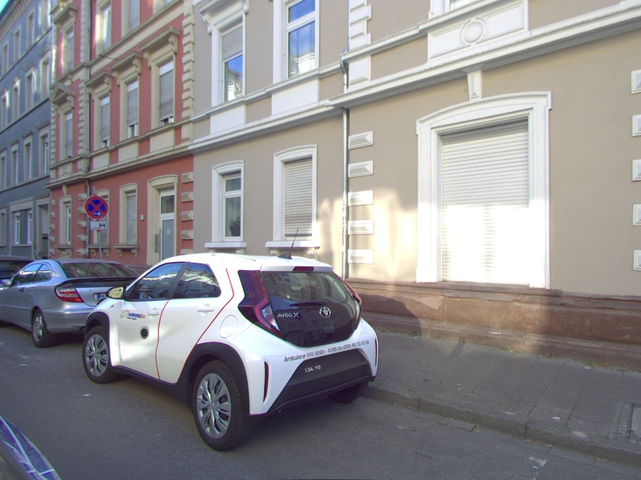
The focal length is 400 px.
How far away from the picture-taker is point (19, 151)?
888 inches

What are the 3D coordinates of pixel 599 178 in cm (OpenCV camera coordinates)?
(358, -77, 501)

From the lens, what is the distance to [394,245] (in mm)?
6927

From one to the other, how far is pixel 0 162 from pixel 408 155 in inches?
1108

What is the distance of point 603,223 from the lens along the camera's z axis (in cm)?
497

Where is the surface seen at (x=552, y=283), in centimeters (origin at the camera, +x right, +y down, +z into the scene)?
(316, 57, 536)

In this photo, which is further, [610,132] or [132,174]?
[132,174]

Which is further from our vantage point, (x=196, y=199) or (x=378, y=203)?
(x=196, y=199)

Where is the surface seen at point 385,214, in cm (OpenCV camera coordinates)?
(116, -45, 704)

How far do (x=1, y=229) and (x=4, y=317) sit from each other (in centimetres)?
2225

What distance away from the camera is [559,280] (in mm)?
5273

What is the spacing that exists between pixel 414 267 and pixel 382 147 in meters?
2.17

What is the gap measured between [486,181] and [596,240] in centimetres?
175

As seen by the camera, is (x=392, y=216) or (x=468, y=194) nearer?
(x=468, y=194)

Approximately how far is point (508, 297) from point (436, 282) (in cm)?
118

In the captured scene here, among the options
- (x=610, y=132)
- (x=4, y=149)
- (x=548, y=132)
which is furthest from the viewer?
(x=4, y=149)

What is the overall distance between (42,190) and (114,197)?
25.8 ft

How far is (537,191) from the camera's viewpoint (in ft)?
18.1

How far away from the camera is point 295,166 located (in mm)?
9059

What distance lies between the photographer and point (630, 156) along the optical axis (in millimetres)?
4813

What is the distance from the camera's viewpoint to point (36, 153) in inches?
809

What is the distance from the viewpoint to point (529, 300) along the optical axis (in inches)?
213

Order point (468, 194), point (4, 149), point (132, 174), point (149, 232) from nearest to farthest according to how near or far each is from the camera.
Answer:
1. point (468, 194)
2. point (149, 232)
3. point (132, 174)
4. point (4, 149)
